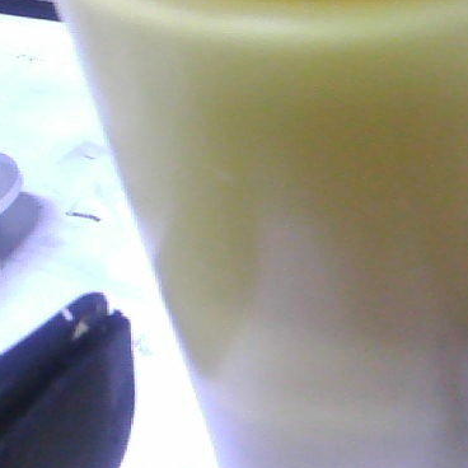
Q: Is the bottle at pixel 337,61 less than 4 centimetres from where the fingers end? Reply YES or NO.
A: NO
